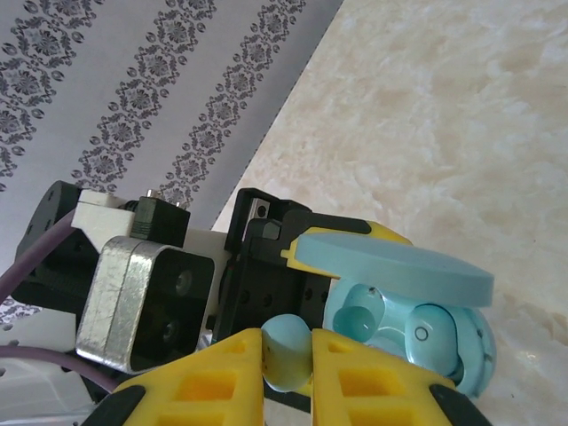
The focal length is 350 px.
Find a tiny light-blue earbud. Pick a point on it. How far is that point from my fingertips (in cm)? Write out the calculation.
Where the fingertips would meet: at (286, 348), depth: about 9.3 cm
Tiny light-blue earbud: at (287, 336), depth: about 8.5 cm
Ahead = object depth - fingertip depth = 8.5 - 9.3 = -0.8 cm
Right of the fingertips: about 0.0 cm
Down from the fingertips: about -0.6 cm
Distance = sqrt(ahead^2 + right^2 + down^2) = sqrt((-0.8)^2 + 0.0^2 + (-0.6)^2) = 1.0 cm
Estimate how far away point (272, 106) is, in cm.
68.5
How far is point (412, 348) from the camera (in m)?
0.108
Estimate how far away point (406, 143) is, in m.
0.426
